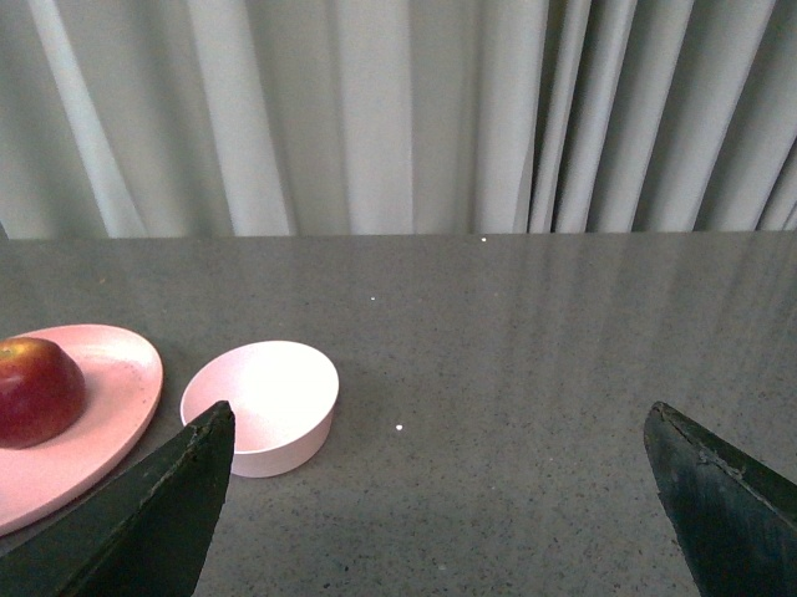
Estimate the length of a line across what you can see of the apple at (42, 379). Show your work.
Real size ≈ 8.2 cm
Edge pixels: (42, 338), (42, 440)
Size in the image = 440 - 338 = 102 px
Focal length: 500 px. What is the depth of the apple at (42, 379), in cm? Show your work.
Distance from the camera = focal length * real size / size in the image = 500 * 8.2 / 102 = 40.2 cm
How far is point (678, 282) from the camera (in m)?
0.616
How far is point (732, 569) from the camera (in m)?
0.078
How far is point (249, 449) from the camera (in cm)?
39.2
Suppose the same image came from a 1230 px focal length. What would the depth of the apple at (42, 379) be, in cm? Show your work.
Distance from the camera = focal length * real size / size in the image = 1230 * 8.2 / 102 = 98.9 cm
